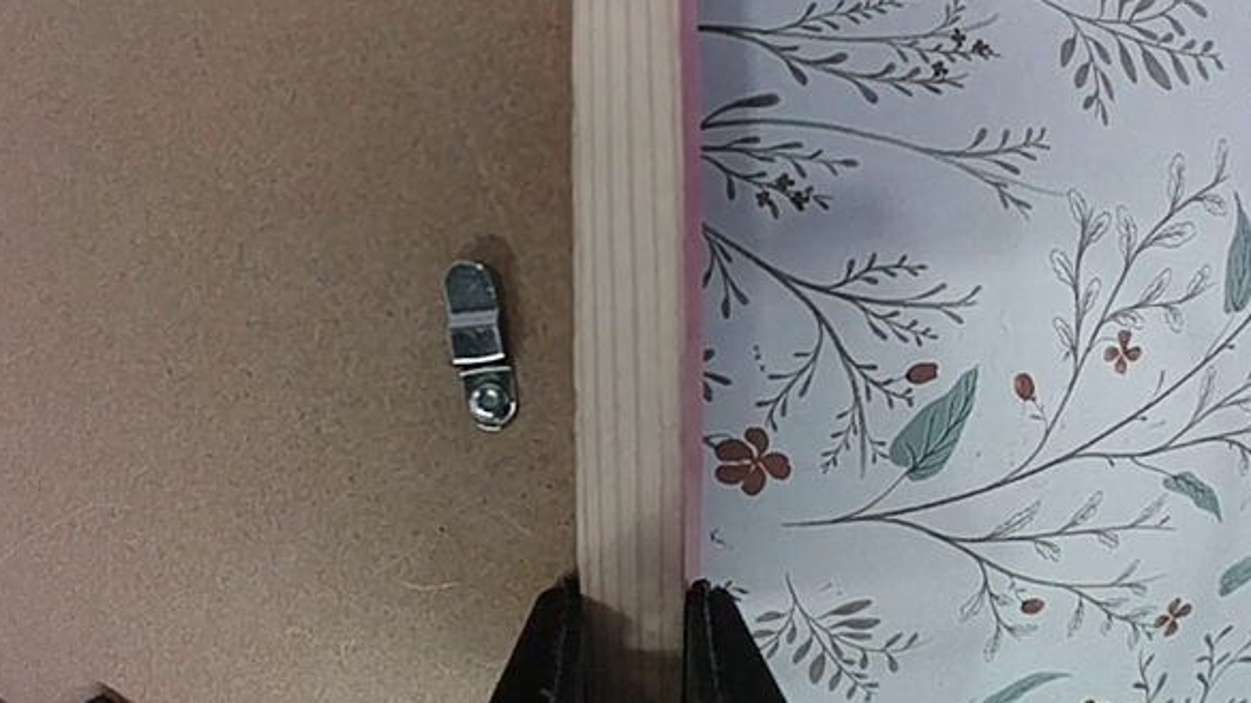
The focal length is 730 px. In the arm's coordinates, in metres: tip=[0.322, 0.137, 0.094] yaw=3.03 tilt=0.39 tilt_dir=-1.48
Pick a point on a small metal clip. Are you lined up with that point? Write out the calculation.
Small metal clip: pixel (474, 298)
Spot straight below the gripper: (662, 433)
Error right in the picture ≈ -0.035 m
Error up in the picture ≈ 0.040 m
Picture right, in the arm's axes = (cos(yaw), sin(yaw)) = (cos(3.03), sin(3.03)) = (-0.994, 0.111)
Picture up, in the arm's axes = (-sin(yaw), cos(yaw)) = (-0.111, -0.994)
Move = error right × picture right + error up × picture up = -0.035 × (-0.994, 0.111) + 0.040 × (-0.111, -0.994) = (0.030, -0.044) m
Goal = tip + move = (0.322, 0.137) + (0.030, -0.044) = (0.352, 0.093) m
Length of the move = √(0.030² + (-0.044)²) = 0.053 m
Lined up (within 0.02 m)? 0.053 ≥ 0.02, so no
